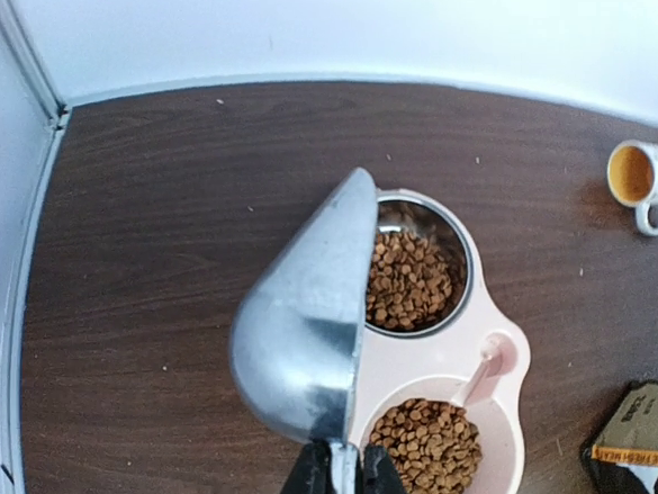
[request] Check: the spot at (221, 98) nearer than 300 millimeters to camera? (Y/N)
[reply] N
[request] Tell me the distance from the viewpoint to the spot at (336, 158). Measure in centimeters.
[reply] 39.1 centimeters
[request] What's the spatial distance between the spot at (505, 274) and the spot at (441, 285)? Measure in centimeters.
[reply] 9.9 centimeters
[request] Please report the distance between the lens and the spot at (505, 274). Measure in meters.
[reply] 0.352 meters
